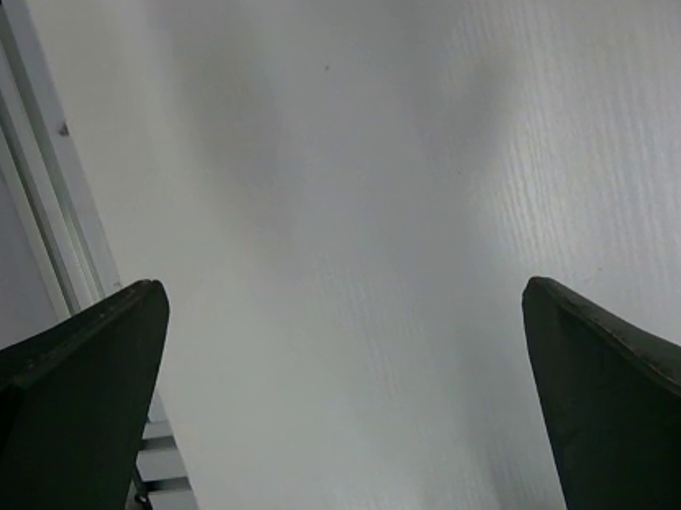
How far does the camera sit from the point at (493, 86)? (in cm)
28.3

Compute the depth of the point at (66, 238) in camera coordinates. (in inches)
14.3

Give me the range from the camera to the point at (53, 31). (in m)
0.306

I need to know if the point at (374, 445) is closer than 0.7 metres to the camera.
yes

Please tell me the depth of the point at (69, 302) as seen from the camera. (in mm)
380

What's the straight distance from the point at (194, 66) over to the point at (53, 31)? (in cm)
7.4

